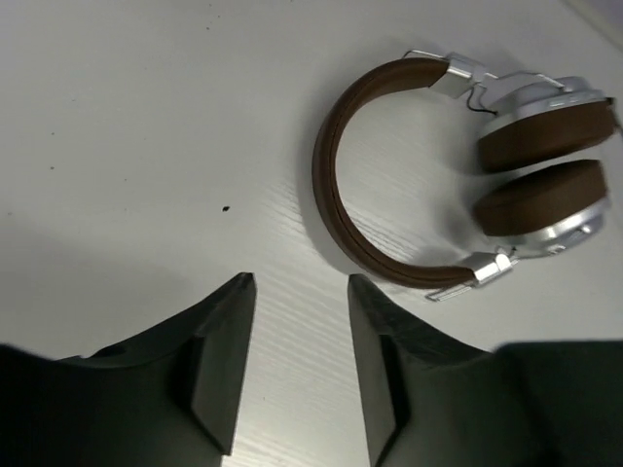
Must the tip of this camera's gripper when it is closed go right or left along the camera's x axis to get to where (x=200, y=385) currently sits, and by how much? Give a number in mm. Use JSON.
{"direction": "left", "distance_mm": 20}

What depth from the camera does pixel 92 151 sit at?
0.709 feet

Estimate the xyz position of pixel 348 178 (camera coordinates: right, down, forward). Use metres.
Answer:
(0.024, -0.041, 0.259)

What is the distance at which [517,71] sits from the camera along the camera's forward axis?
0.973 ft

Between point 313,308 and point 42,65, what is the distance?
0.694 ft

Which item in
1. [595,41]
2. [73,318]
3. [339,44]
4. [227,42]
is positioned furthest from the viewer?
[595,41]

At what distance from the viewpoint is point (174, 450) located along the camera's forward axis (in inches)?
2.98

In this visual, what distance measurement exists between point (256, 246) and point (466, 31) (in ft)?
0.743

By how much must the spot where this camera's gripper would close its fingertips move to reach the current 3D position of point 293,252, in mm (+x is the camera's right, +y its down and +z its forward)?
(-8, -7, 98)

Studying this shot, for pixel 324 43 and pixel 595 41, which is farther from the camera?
pixel 595 41

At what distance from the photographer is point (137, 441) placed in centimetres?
6.2

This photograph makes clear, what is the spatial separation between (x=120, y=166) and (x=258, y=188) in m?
0.081

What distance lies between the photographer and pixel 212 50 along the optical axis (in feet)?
0.770

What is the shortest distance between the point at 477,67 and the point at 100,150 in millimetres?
236

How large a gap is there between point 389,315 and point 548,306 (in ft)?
0.879

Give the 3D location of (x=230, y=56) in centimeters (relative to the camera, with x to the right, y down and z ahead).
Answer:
(-5.3, -11.4, 23.8)

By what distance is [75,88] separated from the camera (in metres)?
0.214

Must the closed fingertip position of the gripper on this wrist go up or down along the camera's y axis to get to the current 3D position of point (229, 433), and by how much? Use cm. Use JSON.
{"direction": "down", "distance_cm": 4.2}

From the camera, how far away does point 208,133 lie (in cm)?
23.4

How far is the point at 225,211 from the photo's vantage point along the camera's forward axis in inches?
9.30

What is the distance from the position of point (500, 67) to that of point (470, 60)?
0.237ft

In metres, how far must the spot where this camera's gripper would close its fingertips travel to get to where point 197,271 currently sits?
0.105

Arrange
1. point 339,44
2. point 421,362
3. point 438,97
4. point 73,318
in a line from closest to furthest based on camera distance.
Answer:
point 421,362 → point 73,318 → point 339,44 → point 438,97

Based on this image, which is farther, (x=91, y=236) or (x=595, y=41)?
(x=595, y=41)

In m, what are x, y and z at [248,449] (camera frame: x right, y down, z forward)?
(-0.041, 0.132, 0.238)

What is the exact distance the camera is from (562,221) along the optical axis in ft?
0.726

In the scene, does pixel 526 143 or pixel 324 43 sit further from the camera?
pixel 324 43
